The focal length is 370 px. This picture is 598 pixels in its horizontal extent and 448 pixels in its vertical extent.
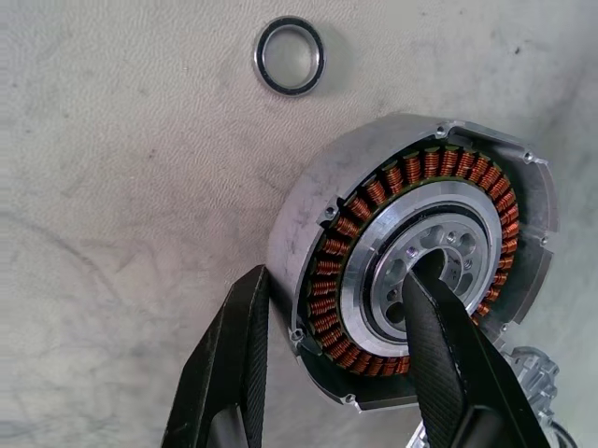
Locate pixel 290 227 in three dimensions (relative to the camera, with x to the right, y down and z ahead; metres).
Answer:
(-0.001, 0.001, 0.102)

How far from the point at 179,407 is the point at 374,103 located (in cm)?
9.8

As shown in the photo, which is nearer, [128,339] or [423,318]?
[423,318]

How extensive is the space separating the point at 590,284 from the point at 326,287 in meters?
0.192

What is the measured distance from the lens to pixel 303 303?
0.103m

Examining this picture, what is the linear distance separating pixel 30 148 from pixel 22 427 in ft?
0.263

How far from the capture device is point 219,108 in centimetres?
9.8

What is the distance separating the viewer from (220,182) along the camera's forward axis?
104mm

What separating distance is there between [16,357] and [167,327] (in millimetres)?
39

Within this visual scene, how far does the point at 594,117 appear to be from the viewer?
163 mm

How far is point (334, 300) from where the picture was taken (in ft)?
0.336

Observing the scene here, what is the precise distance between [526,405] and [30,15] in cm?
12.3

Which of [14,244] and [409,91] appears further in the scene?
[409,91]

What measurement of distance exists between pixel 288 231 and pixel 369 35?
63 millimetres

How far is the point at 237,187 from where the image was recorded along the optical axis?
0.106 metres

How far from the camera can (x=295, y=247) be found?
0.097 meters

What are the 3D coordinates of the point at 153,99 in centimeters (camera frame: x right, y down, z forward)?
(-3.5, -3.1, 9.2)

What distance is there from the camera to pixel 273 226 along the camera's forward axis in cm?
11.0

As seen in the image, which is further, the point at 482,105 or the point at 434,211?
the point at 482,105

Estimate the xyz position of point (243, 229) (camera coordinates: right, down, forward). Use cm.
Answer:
(-1.5, 0.2, 10.9)

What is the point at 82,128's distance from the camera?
0.289 feet
